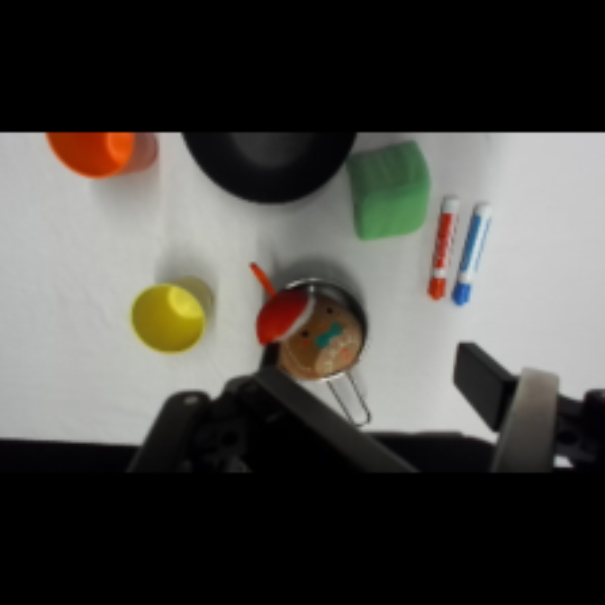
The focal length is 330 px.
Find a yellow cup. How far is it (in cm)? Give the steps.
Position in the image: (168, 317)
Endpoints: (133, 316), (206, 316)
Apparent size = 206 - 133 = 73 px
Actual size ~ 9.2 cm
Distance = focal length * actual size / apparent size = 330 * 9.2 / 73 = 41.6 cm
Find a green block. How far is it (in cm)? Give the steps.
Position in the image: (390, 190)
Endpoints: (353, 195), (428, 185)
Apparent size = sqrt((428 - 353)**2 + (195 - 185)**2) = 76 px
Actual size ~ 8.0 cm
Distance = focal length * actual size / apparent size = 330 * 8.0 / 76 = 34.7 cm
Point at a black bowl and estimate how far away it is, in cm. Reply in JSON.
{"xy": [271, 166], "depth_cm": 37.7}
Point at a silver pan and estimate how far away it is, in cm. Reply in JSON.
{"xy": [355, 301], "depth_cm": 38.0}
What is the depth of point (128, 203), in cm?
38.9
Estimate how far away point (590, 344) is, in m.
0.463
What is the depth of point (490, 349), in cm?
46.1
